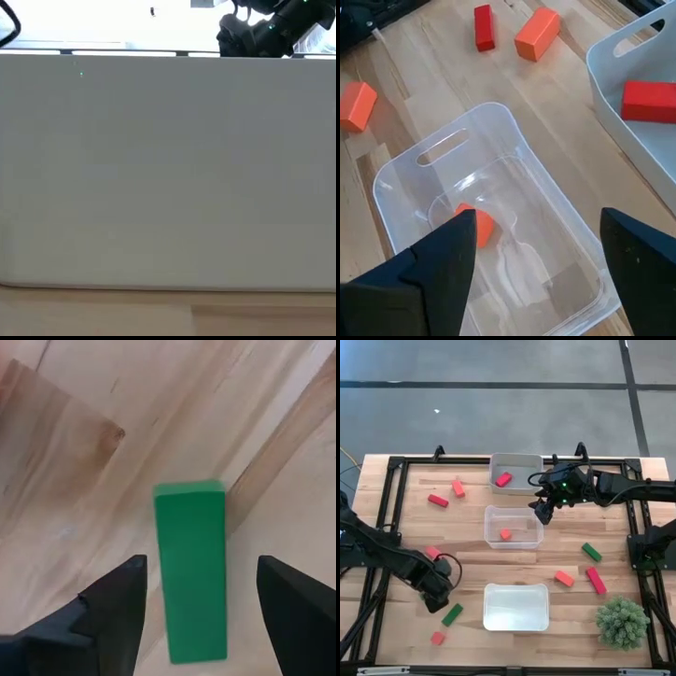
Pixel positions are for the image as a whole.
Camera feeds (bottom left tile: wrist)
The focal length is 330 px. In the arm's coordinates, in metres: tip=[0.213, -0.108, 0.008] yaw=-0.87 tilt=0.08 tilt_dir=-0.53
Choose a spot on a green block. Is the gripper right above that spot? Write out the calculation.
Green block: at (191, 568)
Spot straight below the gripper: (203, 557)
Gap right in the picture: about -0.005 m
Gap up in the picture: about -0.004 m
Picture right, in the arm's axes = (cos(yaw), sin(yaw)) = (cos(-0.87), sin(-0.87)) = (0.645, -0.764)
Picture up, in the arm's axes = (-sin(yaw), cos(yaw)) = (0.764, 0.645)
Move = gap right * picture right + gap up * picture up = -0.005 * (0.645, -0.764) + (-0.004) * (0.764, 0.645) = (-0.006, 0.001) m
Target = tip + move = (0.213, -0.108) + (-0.006, 0.001) = (0.207, -0.107) m
Distance to move = sqrt((-0.006)^2 + 0.001^2) = 0.006 m
Lined up (within 0.02 m)? 0.006 < 0.02, so yes
